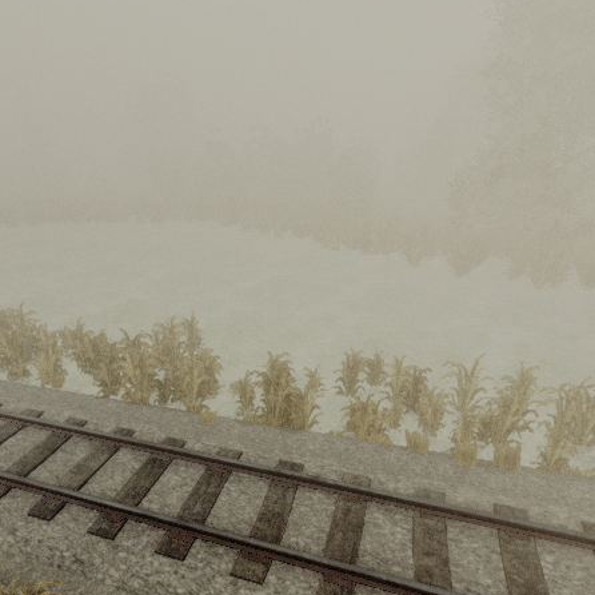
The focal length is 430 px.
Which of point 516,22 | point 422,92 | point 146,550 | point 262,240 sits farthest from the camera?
point 422,92

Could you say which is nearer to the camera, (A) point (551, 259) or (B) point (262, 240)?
(A) point (551, 259)

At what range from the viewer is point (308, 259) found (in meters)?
26.5

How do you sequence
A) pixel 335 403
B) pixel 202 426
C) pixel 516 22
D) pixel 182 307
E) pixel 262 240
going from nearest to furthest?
pixel 202 426 → pixel 335 403 → pixel 182 307 → pixel 516 22 → pixel 262 240

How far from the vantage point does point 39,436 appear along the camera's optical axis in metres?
8.28

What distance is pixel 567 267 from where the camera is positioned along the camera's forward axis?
64.1 feet

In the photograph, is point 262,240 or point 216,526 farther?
point 262,240

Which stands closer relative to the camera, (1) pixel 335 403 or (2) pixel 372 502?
(2) pixel 372 502

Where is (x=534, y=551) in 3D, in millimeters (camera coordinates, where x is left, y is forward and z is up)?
(-3407, 6159, -3704)

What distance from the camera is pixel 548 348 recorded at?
14891mm

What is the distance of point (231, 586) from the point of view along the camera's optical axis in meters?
5.41

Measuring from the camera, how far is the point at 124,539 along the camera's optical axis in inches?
237

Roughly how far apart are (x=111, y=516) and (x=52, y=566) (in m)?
1.03

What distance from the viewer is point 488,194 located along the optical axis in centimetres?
2589

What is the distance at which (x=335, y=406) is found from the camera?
11.6 m

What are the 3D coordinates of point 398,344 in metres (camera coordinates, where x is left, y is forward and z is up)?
(-3.45, 15.25, -1.73)

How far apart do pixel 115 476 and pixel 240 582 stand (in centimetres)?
322

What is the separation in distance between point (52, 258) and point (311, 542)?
27.9 metres

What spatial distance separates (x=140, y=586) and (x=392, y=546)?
147 inches

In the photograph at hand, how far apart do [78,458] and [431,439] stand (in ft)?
25.4

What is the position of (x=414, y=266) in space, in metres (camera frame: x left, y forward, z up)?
(-5.91, 23.16, 1.47)
